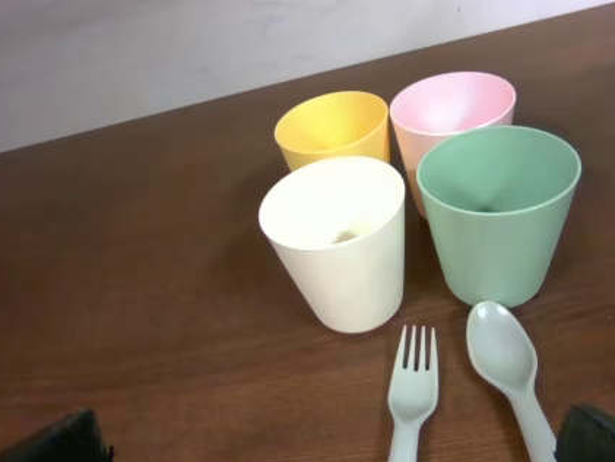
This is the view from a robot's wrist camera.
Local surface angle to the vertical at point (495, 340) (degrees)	71°
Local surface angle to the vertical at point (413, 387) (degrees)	88°
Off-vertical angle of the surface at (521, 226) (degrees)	8°
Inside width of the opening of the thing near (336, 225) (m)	0.070m
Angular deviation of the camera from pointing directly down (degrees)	52°
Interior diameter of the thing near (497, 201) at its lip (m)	0.071m
